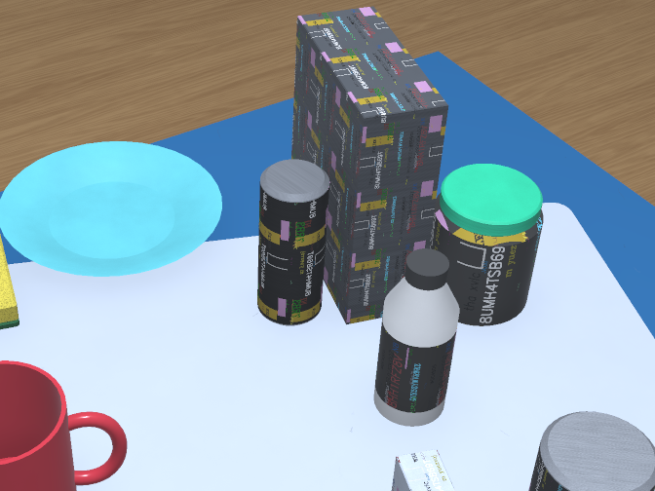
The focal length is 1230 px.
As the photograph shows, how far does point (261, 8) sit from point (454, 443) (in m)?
1.966

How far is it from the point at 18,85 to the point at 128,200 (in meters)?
1.432

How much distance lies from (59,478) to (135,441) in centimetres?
10.6

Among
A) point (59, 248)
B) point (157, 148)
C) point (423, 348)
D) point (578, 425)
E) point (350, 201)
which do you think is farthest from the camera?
point (157, 148)

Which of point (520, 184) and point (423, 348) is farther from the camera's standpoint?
point (520, 184)

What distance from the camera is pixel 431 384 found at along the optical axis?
894 millimetres

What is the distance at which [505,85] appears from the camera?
253.7cm

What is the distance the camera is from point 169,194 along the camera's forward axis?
111.6 cm

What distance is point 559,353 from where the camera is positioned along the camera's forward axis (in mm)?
990

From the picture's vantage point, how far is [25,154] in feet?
7.422

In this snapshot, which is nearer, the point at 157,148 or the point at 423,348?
the point at 423,348

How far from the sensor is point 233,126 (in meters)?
1.222

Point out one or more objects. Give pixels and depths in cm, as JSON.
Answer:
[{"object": "box", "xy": [366, 150], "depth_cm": 89.4}, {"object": "mug", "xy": [11, 427], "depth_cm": 85.1}, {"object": "bottle", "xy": [416, 342], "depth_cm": 86.5}]

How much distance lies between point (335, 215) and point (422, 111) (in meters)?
0.131

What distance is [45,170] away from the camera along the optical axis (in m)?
1.117

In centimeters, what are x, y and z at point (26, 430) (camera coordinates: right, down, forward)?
(-21.0, 12.9, 85.3)

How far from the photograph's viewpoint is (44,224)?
3.521 ft

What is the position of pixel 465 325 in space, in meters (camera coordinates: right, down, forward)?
(0.113, 0.066, 1.009)
